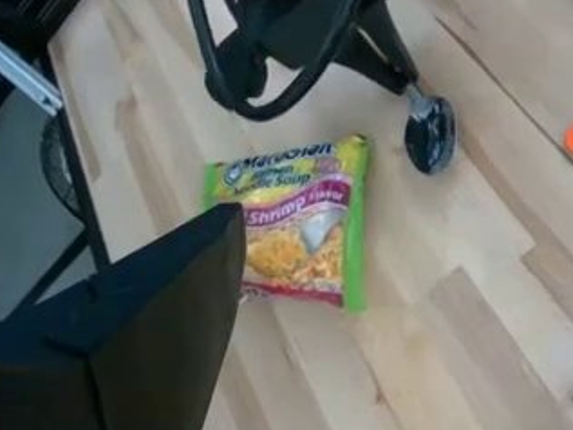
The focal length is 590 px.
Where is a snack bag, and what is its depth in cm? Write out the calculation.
Position in the image: (295, 185)
Endpoints: (281, 292), (287, 150)
Apparent size = √((287 − 281)² + (292 − 150)²) = 142 px
Physical size ≈ 9.7 cm
Depth = focal length × physical size ÷ apparent size = 590 × 9.7 ÷ 142 = 40.3 cm
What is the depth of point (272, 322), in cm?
41.7
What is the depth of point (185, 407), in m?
0.083
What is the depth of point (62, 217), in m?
2.161
